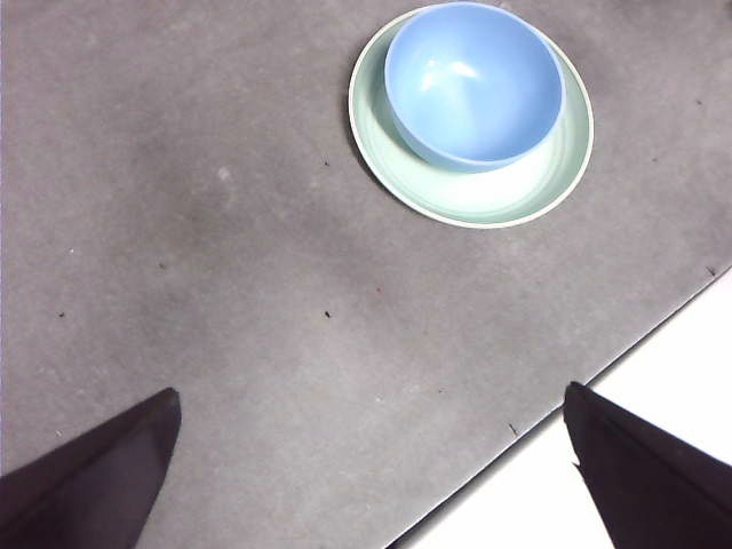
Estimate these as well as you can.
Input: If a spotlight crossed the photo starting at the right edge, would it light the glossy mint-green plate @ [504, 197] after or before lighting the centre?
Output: Before
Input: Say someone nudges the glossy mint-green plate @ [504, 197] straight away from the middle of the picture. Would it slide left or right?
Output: Right
